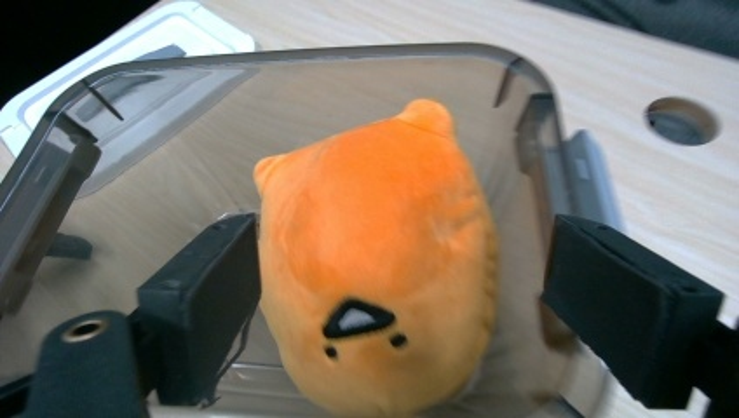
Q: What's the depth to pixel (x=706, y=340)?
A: 6.1 centimeters
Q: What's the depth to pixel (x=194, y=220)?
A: 29.8 centimeters
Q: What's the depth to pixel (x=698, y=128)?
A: 29.8 centimeters
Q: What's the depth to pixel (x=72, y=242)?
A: 29.6 centimeters
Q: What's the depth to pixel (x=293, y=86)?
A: 36.0 centimeters
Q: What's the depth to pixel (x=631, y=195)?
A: 26.7 centimeters
